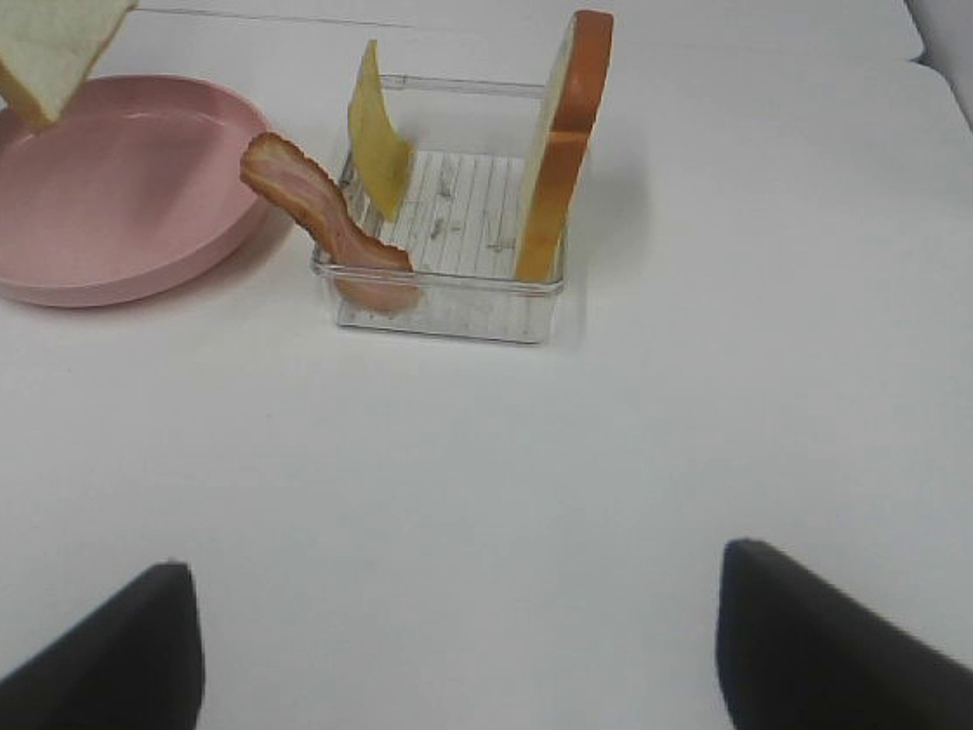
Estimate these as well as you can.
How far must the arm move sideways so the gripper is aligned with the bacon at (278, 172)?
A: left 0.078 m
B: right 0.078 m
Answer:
A
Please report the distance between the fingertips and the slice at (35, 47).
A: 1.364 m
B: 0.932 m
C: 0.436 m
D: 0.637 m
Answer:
C
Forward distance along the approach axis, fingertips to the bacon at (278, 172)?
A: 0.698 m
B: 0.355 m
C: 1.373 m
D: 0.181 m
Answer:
B
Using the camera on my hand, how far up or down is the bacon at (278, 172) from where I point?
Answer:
Up 0.015 m
